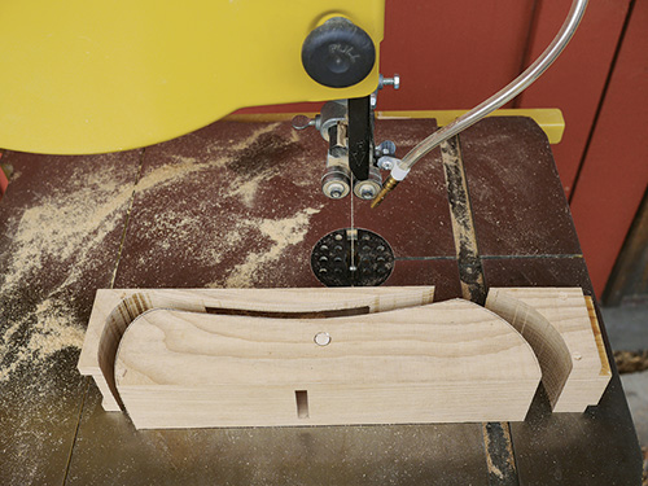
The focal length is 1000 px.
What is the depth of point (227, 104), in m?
0.715
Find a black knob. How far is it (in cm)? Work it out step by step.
Location: (338, 53)
Edges: (302, 53), (375, 53)
Size in pixels = 375 − 302 = 73 px
True size ≈ 4.9 cm
Depth = focal length × true size / size in pixels = 1000 × 4.9 / 73 = 67.1 cm
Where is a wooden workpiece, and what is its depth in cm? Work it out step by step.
Location: (340, 354)
Edges: (79, 362), (604, 354)
Size in pixels = √((604 − 79)² + (362 − 354)²) = 525 px
True size ≈ 41.6 cm
Depth = focal length × true size / size in pixels = 1000 × 41.6 / 525 = 79.2 cm
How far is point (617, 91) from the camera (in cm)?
124.2
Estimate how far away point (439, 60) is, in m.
1.225
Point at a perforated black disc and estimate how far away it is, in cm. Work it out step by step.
Location: (351, 258)
Edges: (311, 258), (393, 258)
Size in pixels = 393 − 311 = 82 px
True size ≈ 7.4 cm
Depth = focal length × true size / size in pixels = 1000 × 7.4 / 82 = 90.2 cm
